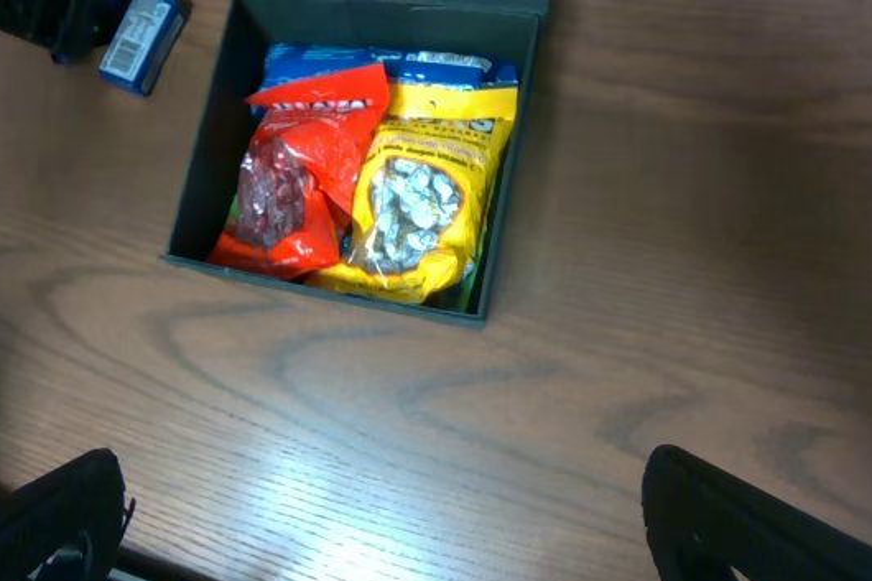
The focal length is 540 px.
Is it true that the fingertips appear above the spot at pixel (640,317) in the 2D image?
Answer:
no
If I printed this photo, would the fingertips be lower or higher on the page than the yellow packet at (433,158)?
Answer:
lower
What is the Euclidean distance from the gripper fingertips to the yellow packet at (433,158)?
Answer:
about 10.0 inches
